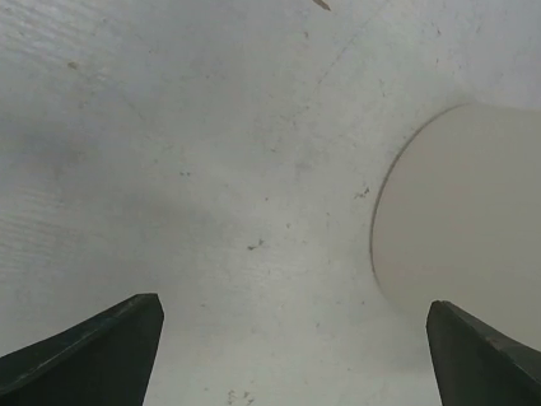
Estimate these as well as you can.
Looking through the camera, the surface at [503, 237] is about 24.7 centimetres away.
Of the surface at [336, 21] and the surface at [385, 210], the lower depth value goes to the surface at [336, 21].
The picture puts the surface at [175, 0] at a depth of 22.2 centimetres.
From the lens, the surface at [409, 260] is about 30.2 centimetres away.
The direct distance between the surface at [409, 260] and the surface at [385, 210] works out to 3.6 centimetres.
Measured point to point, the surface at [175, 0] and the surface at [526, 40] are 25.9 centimetres apart.
